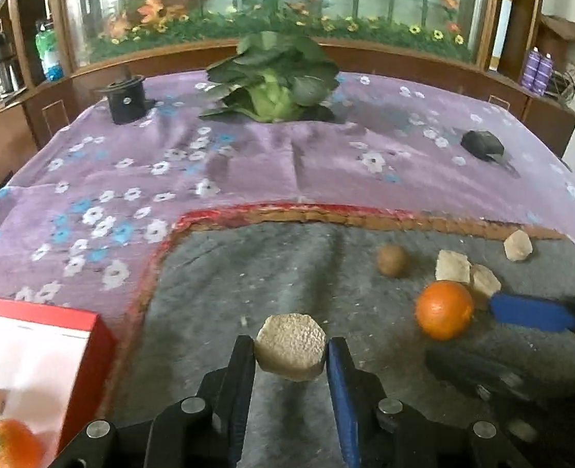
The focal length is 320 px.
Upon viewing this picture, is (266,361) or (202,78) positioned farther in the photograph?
(202,78)

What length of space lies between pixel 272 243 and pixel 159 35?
1266 mm

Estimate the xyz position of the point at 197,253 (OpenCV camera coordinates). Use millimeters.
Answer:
(-60, 12, 208)

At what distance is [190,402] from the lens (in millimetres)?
74

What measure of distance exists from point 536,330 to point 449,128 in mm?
343

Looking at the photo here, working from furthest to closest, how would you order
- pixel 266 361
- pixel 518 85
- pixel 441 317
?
pixel 518 85
pixel 441 317
pixel 266 361

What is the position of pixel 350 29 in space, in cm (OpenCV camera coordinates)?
(24.9, -84.0, 108.1)

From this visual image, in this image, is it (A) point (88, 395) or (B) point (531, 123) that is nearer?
(A) point (88, 395)

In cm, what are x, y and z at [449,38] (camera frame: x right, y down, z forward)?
(70.2, -88.8, 107.5)

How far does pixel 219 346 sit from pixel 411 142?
0.33 metres

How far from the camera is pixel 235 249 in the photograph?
21.0cm

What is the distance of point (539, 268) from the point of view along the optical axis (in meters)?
0.21

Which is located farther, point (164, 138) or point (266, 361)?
point (164, 138)

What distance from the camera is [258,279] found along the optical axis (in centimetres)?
19.7

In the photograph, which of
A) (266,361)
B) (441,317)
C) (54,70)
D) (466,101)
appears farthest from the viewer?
(54,70)

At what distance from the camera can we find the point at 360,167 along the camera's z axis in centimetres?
29.9

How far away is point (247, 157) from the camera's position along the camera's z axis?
31.8 centimetres

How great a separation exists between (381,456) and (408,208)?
0.22m

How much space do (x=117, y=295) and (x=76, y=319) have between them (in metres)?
0.04

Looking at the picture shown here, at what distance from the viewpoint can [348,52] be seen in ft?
3.56

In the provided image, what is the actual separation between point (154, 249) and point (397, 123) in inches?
14.02

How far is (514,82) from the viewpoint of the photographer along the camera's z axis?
1.11 metres

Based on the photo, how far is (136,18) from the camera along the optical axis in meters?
0.97
